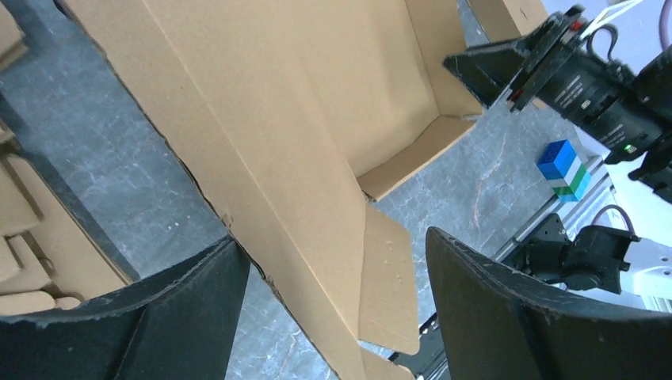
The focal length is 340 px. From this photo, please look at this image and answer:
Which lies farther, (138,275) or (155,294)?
(138,275)

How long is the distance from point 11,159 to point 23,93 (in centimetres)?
7.4

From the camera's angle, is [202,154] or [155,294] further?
[202,154]

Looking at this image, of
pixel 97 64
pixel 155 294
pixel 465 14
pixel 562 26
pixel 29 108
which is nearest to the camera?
pixel 155 294

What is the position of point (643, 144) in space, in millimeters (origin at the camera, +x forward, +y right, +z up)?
(310, 276, 43)

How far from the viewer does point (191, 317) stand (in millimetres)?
88

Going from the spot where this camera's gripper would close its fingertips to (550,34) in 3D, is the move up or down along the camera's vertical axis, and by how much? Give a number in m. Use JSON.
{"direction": "up", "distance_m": 0.155}

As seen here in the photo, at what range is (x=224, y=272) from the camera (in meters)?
0.112

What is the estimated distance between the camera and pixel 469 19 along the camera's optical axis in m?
0.569

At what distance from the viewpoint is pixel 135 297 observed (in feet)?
0.247

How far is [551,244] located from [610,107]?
11.91 inches

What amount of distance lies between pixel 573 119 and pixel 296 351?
388 mm

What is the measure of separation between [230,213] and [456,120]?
1.324 ft

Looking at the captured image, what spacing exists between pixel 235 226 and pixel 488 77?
33.3 centimetres

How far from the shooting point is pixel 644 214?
70.8 centimetres

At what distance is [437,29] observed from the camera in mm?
404

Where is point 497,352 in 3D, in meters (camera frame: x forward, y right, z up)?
(0.080, 0.037, -0.038)

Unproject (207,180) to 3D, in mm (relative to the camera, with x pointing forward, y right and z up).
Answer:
(106, -41, 3)

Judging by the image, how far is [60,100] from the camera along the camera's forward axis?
320 mm

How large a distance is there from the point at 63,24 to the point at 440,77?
40.9cm

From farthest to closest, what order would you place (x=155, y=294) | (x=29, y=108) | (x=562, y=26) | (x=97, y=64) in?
(x=97, y=64)
(x=29, y=108)
(x=562, y=26)
(x=155, y=294)

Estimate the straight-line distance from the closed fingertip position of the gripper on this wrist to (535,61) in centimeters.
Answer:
27.9

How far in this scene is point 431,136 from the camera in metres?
0.445

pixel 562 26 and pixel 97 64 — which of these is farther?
pixel 97 64

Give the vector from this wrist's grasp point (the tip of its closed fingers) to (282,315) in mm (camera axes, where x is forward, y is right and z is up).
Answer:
(248, -67, -126)

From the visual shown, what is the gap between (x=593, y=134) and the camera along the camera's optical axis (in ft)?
1.083

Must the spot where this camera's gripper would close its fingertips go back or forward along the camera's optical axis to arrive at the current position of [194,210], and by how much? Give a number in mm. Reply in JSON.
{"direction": "forward", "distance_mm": 215}
